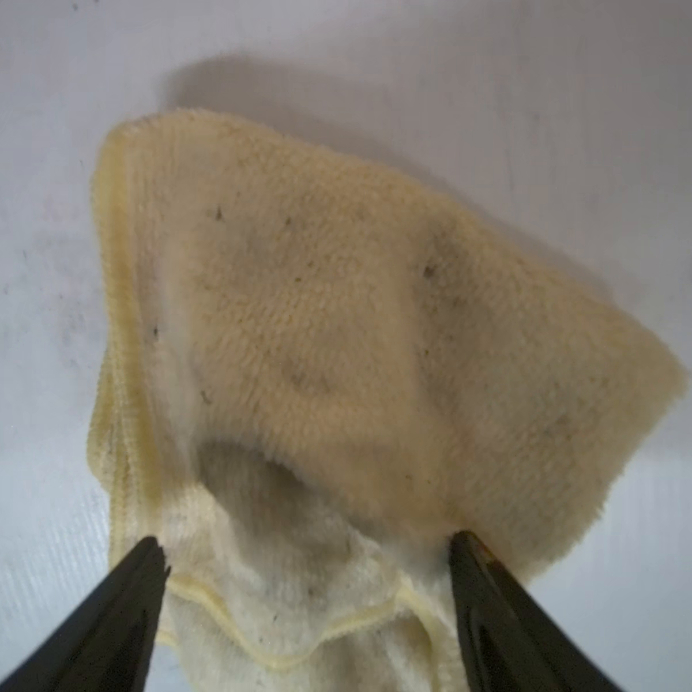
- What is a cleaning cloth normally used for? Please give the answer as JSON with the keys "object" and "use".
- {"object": "cleaning cloth", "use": "wiping and drying surfaces"}
- In the wrist camera image, what side-to-side and up-down translation aligns the tool tip with the cloth located at <334, 312> (millimeters)? Reply in plain English.
- 8 mm to the right and 55 mm up in the gripper's own frame.
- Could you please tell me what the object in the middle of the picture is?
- It is a pale yellow cloth with some dark stains on it.
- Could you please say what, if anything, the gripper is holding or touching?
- Possibly the fabric between its fingers
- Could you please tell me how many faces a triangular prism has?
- A triangular prism has five faces.
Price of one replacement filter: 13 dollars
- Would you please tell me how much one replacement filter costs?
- One replacement filter costs 13 dollars.
